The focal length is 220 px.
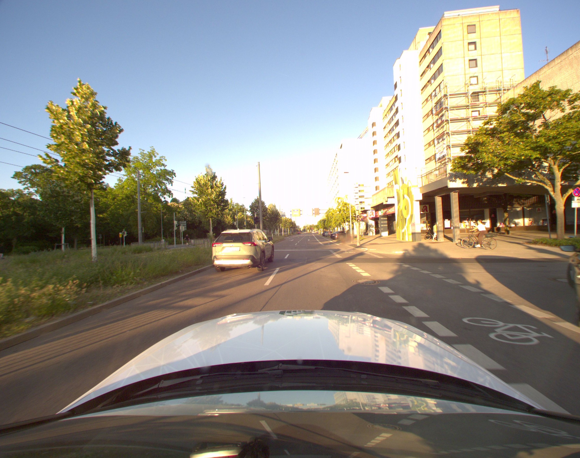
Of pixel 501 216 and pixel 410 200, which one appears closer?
pixel 410 200

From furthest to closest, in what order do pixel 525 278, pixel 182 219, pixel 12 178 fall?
pixel 12 178 > pixel 182 219 > pixel 525 278

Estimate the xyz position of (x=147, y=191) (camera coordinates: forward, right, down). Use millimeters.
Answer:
(45671, -30921, -7581)

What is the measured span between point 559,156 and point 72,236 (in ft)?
204

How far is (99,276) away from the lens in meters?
6.35

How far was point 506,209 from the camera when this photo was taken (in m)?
27.6

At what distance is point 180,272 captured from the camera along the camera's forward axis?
7868 mm

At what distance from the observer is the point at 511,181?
16.5 metres

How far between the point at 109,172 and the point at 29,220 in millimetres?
41178

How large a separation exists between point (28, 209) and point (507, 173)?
66899mm

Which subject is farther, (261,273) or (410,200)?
(410,200)

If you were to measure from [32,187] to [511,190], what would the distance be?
3812 inches

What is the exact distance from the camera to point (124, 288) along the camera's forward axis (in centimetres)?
567

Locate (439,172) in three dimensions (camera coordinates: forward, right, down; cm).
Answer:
(1870, 1254, -470)

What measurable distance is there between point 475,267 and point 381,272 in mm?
3509

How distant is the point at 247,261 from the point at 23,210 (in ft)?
156

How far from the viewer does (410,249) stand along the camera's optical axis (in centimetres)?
1538

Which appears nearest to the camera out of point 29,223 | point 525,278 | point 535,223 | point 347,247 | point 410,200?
point 525,278

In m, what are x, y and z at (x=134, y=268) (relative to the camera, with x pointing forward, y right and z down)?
(6.80, -5.01, 1.25)

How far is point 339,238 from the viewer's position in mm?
37928

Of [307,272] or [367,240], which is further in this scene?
[367,240]

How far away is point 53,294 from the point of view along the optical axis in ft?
13.0

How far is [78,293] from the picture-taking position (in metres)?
4.32
